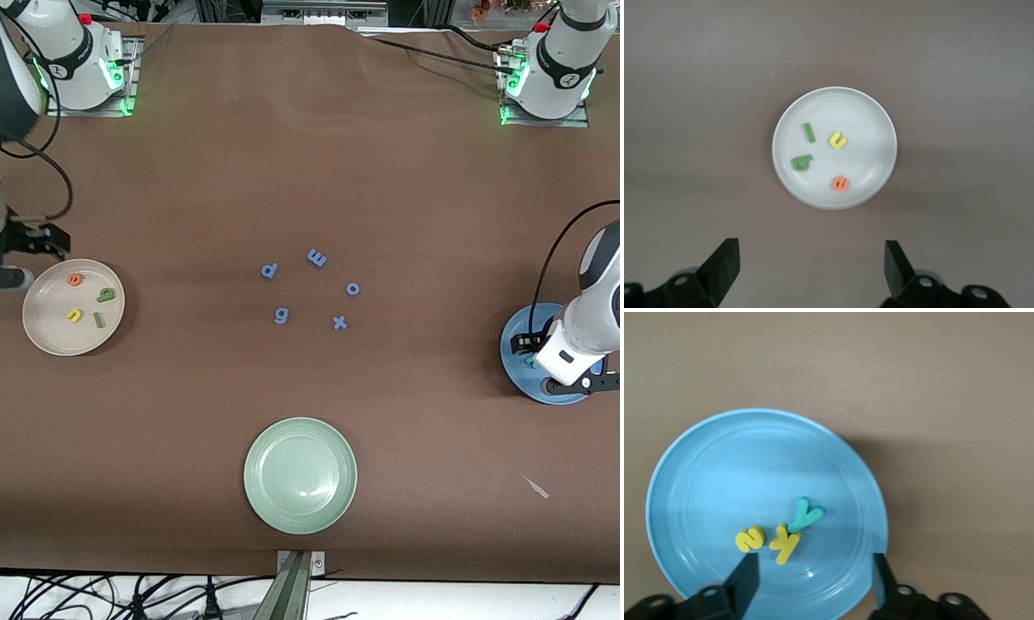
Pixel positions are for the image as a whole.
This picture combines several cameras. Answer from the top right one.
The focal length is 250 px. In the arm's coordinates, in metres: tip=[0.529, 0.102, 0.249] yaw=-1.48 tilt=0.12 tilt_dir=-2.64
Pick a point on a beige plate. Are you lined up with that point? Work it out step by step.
Beige plate: at (870, 121)
Where the gripper would land: (814, 156)
Gap right in the picture ~ 0.091 m
Gap up in the picture ~ 0.056 m
Picture right, in the arm's axes = (cos(yaw), sin(yaw)) = (cos(-1.48), sin(-1.48)) = (0.091, -0.996)
Picture up, in the arm's axes = (-sin(yaw), cos(yaw)) = (0.996, 0.091)
Move = gap right * picture right + gap up * picture up = 0.091 * (0.091, -0.996) + 0.056 * (0.996, 0.091) = (0.064, -0.086) m
Target = tip + move = (0.529, 0.102) + (0.064, -0.086) = (0.593, 0.016) m
Length of the move = sqrt(0.064**2 + (-0.086)**2) = 0.107 m
Lined up (within 0.02 m)? 0.107 >= 0.02, so no
